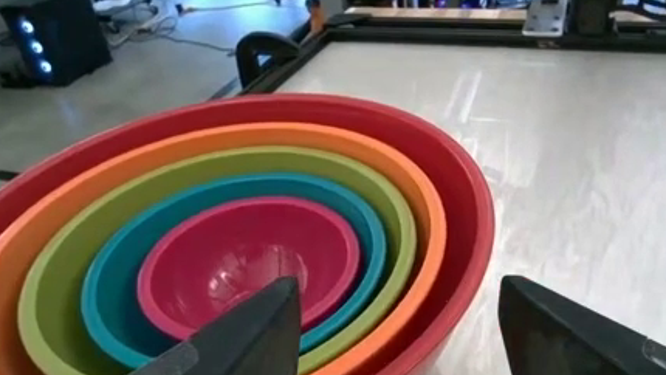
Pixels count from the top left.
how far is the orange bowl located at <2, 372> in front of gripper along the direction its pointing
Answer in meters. 0.059 meters forward.
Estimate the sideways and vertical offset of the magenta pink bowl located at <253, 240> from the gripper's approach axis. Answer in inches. It's 2.7 inches to the left and 2.4 inches down.
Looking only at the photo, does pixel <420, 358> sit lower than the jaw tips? Yep.
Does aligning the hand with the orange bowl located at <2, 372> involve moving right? Nope
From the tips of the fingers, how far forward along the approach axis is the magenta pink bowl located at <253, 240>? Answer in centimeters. About 17.4 centimeters, forward only.
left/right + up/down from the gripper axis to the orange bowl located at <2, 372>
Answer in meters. The sideways and vertical offset from the gripper's axis to the orange bowl located at <2, 372> is 0.143 meters to the left and 0.066 meters down.
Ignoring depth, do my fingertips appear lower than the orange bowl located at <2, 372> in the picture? Nope.
